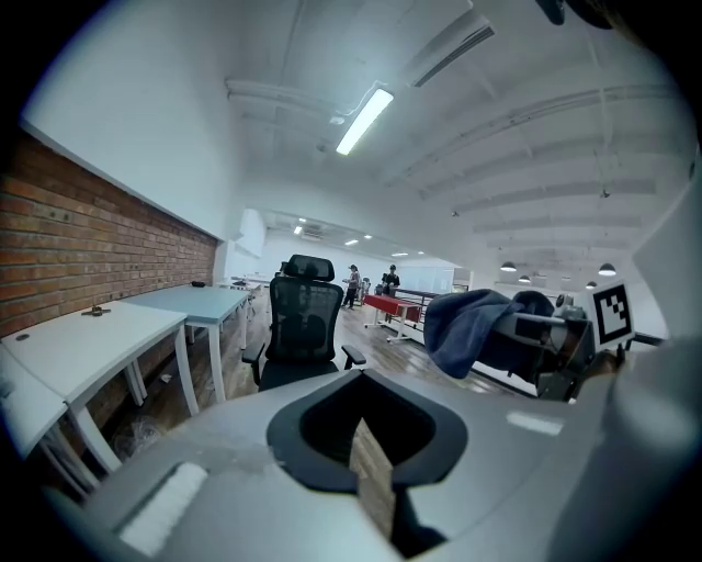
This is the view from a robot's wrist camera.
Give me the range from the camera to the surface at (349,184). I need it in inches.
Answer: 121.6
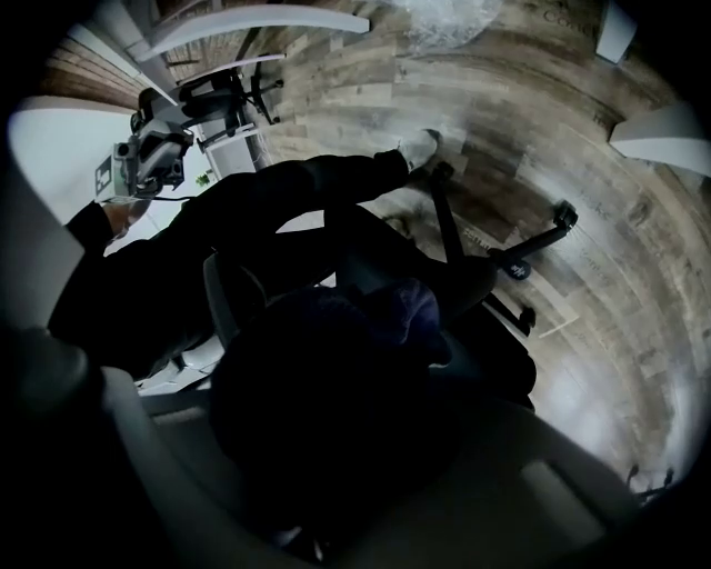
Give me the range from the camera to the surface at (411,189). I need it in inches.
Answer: 24.3
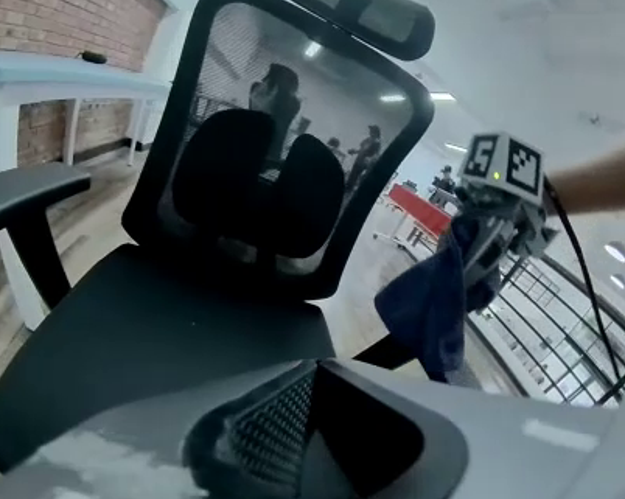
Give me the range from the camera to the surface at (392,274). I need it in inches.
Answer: 88.7
